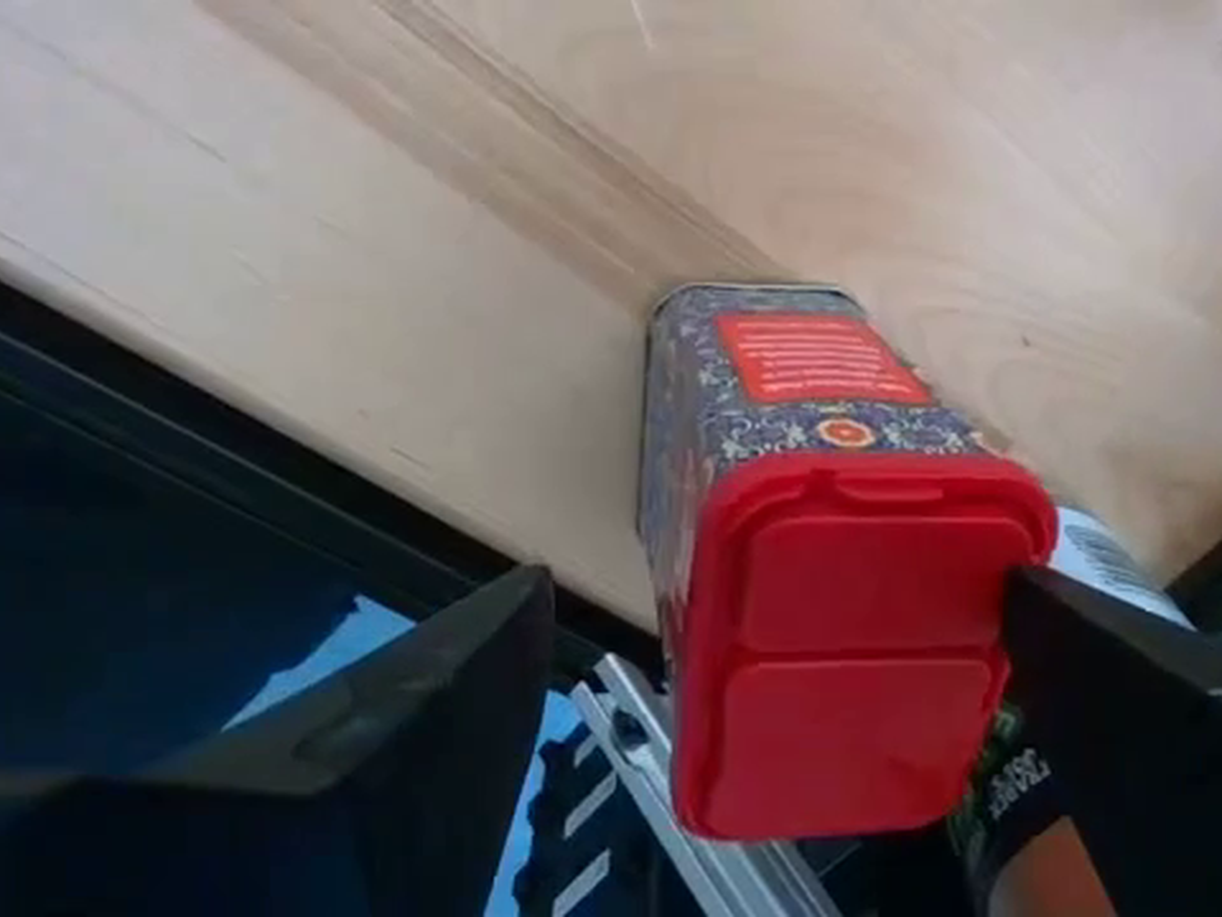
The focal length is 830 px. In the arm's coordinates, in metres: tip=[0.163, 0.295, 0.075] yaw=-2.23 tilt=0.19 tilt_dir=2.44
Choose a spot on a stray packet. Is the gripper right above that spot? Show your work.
Stray packet: pixel (833, 574)
Going straight down, the gripper lands at: (800, 602)
Gap right in the image ≈ 0.004 m
Gap up in the image ≈ 0.007 m
Image right, in the arm's axes = (cos(yaw), sin(yaw)) = (cos(-2.23), sin(-2.23)) = (-0.612, -0.790)
Image up, in the arm's axes = (-sin(yaw), cos(yaw)) = (0.790, -0.612)
Move = gap right × image right + gap up × image up = 0.004 × (-0.612, -0.790) + 0.007 × (0.790, -0.612) = (0.003, -0.007) m
Target = tip + move = (0.163, 0.295) + (0.003, -0.007) = (0.166, 0.288) m
Distance to move = √(0.003² + (-0.007)²) = 0.008 m
Lined up (within 0.02 m)? 0.008 < 0.02, so yes
